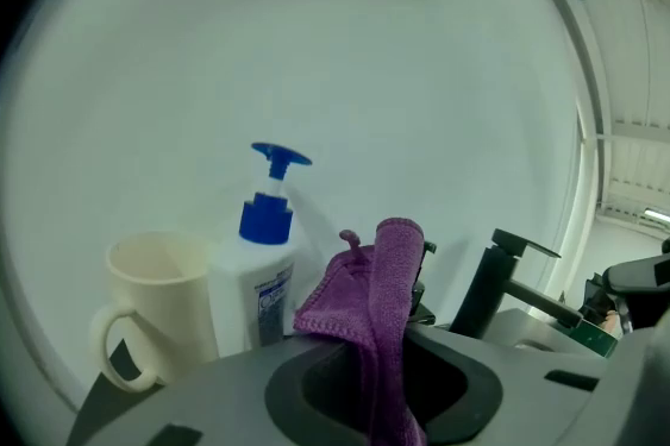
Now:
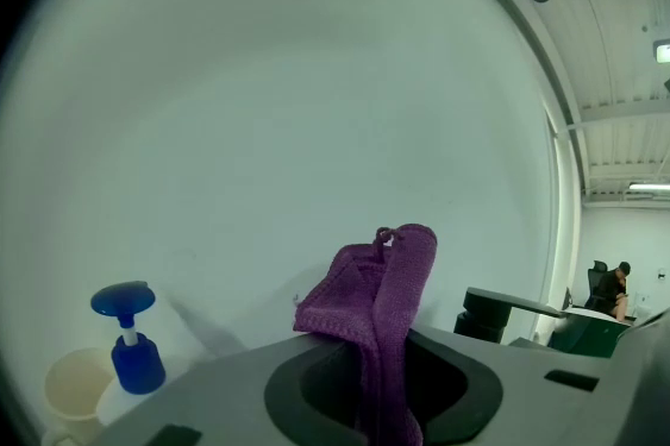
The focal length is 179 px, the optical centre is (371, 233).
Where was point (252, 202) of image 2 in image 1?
[369, 127]
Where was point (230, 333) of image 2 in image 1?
[329, 223]
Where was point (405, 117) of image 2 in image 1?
[468, 95]
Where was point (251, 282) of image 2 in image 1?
[357, 184]
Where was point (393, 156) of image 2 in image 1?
[457, 121]
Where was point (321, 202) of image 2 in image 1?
[411, 140]
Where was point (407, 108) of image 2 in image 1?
[470, 89]
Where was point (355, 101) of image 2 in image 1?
[438, 75]
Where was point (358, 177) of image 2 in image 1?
[435, 130]
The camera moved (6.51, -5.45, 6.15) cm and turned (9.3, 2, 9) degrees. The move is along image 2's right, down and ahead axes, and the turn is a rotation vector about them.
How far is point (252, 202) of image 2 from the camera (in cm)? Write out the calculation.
Same point in image 1: (369, 127)
Lens distortion: too large to triangulate
Estimated depth: about 11.7 cm
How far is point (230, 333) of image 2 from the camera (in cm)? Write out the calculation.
Same point in image 1: (329, 223)
Lens distortion: too large to triangulate
Estimated depth: about 11.0 cm
